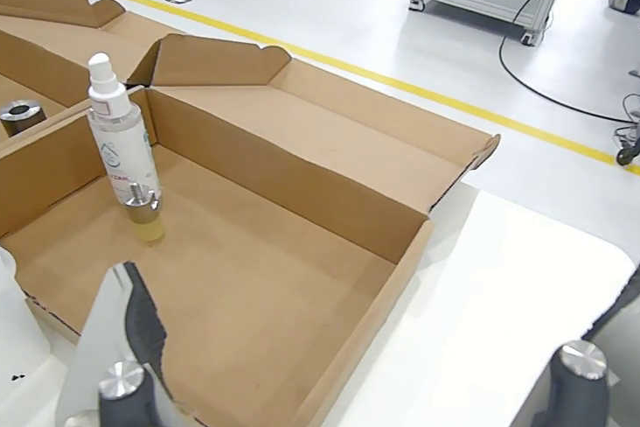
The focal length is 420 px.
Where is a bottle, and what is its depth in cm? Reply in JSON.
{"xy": [115, 119], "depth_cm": 33.0}
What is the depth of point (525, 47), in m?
2.637
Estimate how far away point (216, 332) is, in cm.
32.5
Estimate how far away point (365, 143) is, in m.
0.486
